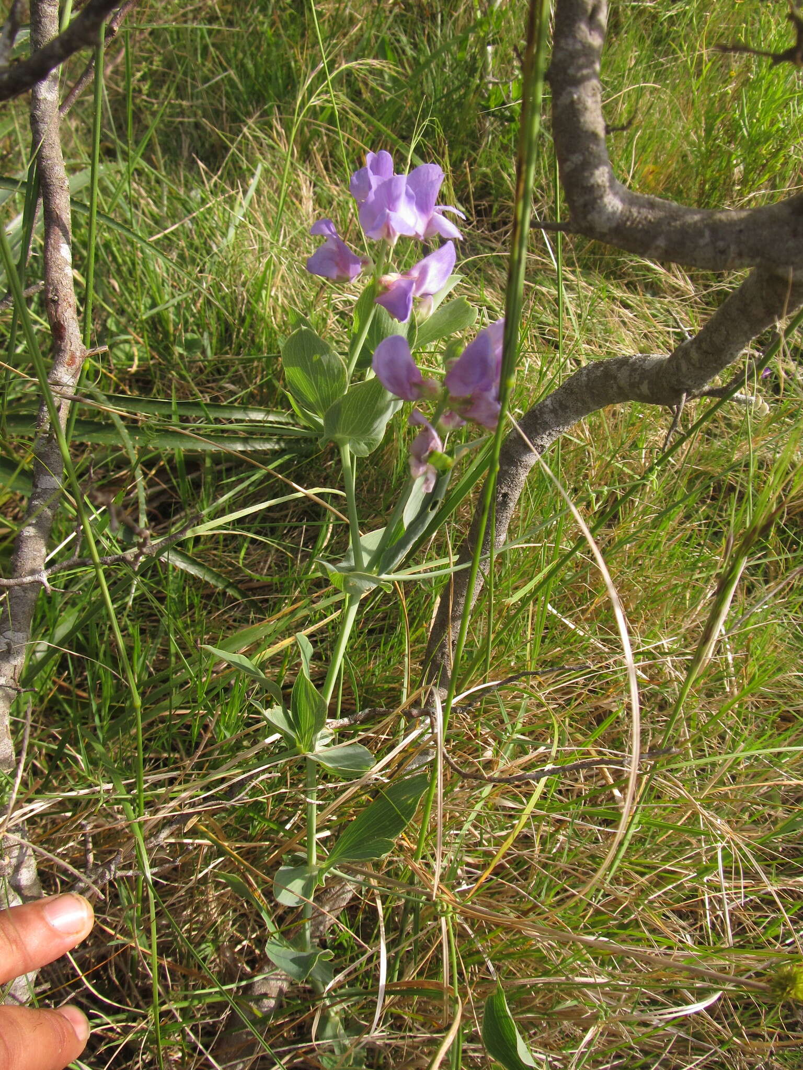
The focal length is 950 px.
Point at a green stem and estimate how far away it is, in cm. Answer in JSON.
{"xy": [333, 673], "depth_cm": 29.1}
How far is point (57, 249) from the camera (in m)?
0.324
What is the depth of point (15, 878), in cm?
32.8
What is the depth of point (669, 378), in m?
0.296
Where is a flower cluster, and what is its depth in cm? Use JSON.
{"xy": [390, 224], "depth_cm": 25.5}
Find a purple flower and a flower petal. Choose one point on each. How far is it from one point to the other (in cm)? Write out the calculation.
Purple flower: at (478, 378), depth ~ 23.7 cm
Flower petal: at (397, 368), depth ~ 23.8 cm
Difference in the image plane ~ 2.0 cm
Depth difference = 23.8 - 23.7 = 0.1 cm
Total distance = sqrt(difference in the image plane**2 + depth difference**2) = sqrt(2.0**2 + 0.1**2) = 2.0 cm
